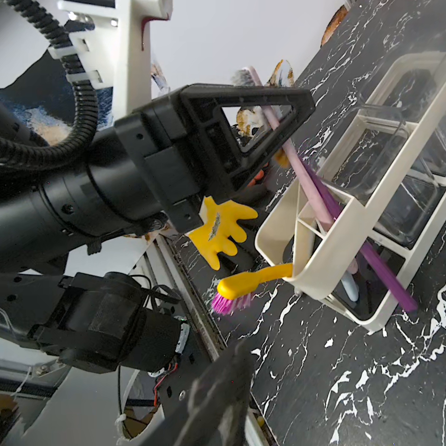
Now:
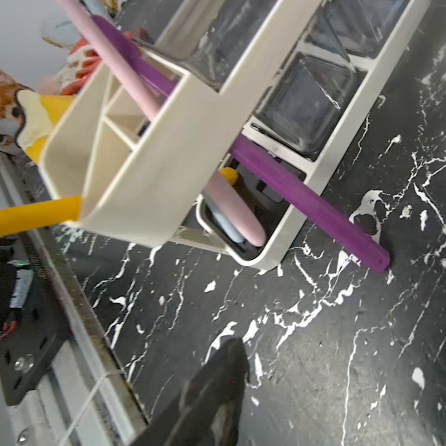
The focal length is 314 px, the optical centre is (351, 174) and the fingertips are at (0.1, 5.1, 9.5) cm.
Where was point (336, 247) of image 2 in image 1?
[428, 316]
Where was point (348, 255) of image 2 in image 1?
[439, 322]
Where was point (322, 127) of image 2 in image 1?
[416, 225]
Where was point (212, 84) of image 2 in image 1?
[361, 201]
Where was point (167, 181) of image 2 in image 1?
[334, 258]
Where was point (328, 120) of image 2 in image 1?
[420, 220]
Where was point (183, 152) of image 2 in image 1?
[344, 240]
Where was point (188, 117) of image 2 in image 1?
[349, 220]
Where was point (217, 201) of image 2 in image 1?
[349, 274]
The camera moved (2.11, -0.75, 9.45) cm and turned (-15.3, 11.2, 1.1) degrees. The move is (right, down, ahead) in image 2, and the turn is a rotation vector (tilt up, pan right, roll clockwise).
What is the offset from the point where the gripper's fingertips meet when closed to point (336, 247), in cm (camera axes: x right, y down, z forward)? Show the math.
Same point in image 1: (428, 316)
Lens distortion: small
Corrected for the turn = (428, 316) rotated by (15.3, -11.2, -1.1) degrees = (363, 221)
Shift in x = 363 - 336 = 27 px
Pixels from centre = 363 - 351 = 12 px
Depth = (focal length × move right - pixels from centre × move ahead) / shift = (314 × 2.11 - 12 × 9.45) / 27 = (662.54 - 113.4) / 27 = 549.14 / 27 = 20.3 cm
Right of the camera ≈ -0.9 cm
Down from the camera ≈ 4.4 cm
Offset = (right, down, depth) - fingertips = (-0.9, 4.4, 20.3) - (0.1, 5.1, 9.5) = (-1.0, -0.7, 10.8) cm
If I closed now, would that point be between the fingertips? no
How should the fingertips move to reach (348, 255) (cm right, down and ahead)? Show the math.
Same point in image 1: (439, 322)
Lens distortion: small, but non-square pixels can throw off triangulation
Estimated depth ≈ 19.1 cm
Right of the camera ≈ -0.1 cm
Down from the camera ≈ 4.6 cm
Offset = (right, down, depth) - fingertips = (-0.1, 4.6, 19.1) - (0.1, 5.1, 9.5) = (-0.2, -0.5, 9.6) cm
If I closed now, would that point be between the fingertips? no
